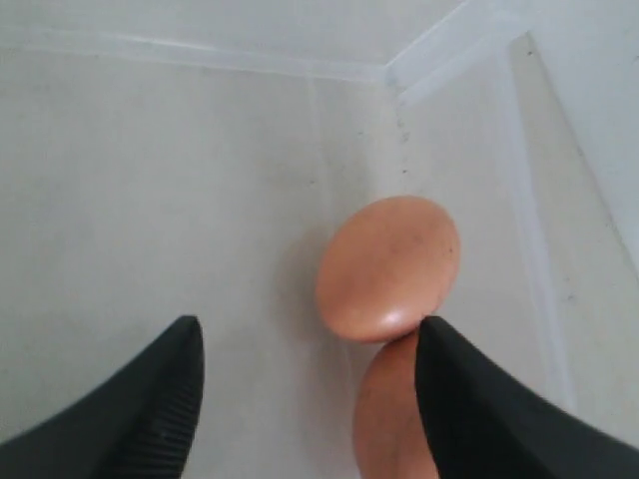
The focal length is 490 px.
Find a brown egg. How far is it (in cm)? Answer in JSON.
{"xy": [389, 264], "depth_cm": 14.5}
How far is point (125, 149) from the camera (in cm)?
16.1
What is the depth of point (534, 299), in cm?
23.6
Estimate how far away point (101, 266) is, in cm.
15.0
